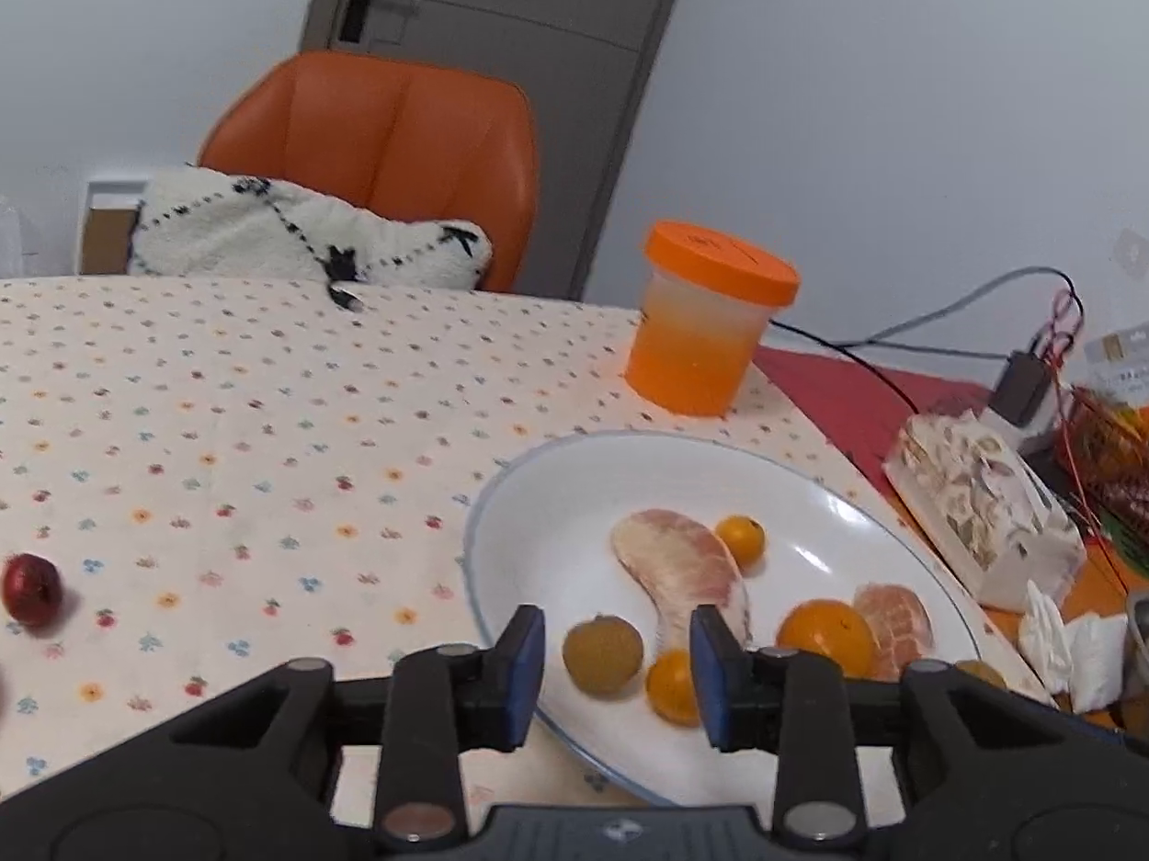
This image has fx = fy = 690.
**In a coordinate system for this image where y increases upward, would the orange-lidded jar get a higher y value than the tissue pack?
[A] yes
[B] no**
[A] yes

**To put a marker next to the tissue pack on the side farthest from the orange-lidded jar, should it go on the right or left of the tissue pack in the photo?
[A] left
[B] right**
[B] right

**Ranked by vertical place in the image, with rank 1 nearest the top edge, which of the brown round fruit seen at (602, 655) or the orange-lidded jar has the higher-numbered rank?
[A] the orange-lidded jar
[B] the brown round fruit**
[B] the brown round fruit

**Pulled directly away from the camera, would the brown round fruit seen at (602, 655) lead the way ahead of the tissue pack?
[A] yes
[B] no**
[B] no

**If you cut out the tissue pack and the orange-lidded jar and pasted them in a row keeping their left-to-right order, which would be leftmost, the orange-lidded jar or the tissue pack?
[A] the orange-lidded jar
[B] the tissue pack**
[A] the orange-lidded jar

